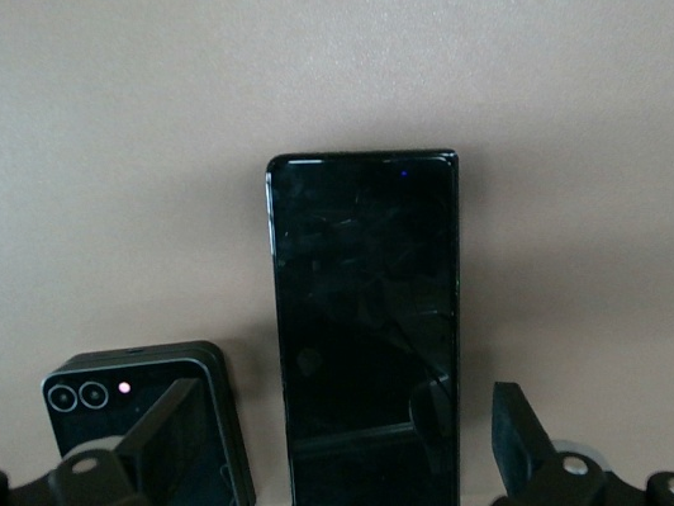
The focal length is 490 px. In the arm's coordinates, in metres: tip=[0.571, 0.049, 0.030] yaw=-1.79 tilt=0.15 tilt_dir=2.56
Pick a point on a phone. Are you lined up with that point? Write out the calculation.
Phone: at (364, 223)
Where the gripper would land: (356, 353)
Offset right in the picture ~ 0.004 m
Offset up in the picture ~ 0.051 m
Picture right, in the arm's axes = (cos(yaw), sin(yaw)) = (cos(-1.79), sin(-1.79)) = (-0.217, -0.976)
Picture up, in the arm's axes = (-sin(yaw), cos(yaw)) = (0.976, -0.217)
Move = offset right * picture right + offset up * picture up = 0.004 * (-0.217, -0.976) + 0.051 * (0.976, -0.217) = (0.049, -0.015) m
Goal = tip + move = (0.571, 0.049) + (0.049, -0.015) = (0.620, 0.034) m
Distance to move = sqrt(0.049**2 + (-0.015)**2) = 0.051 m
Lined up (within 0.02 m)? 0.051 >= 0.02, so no
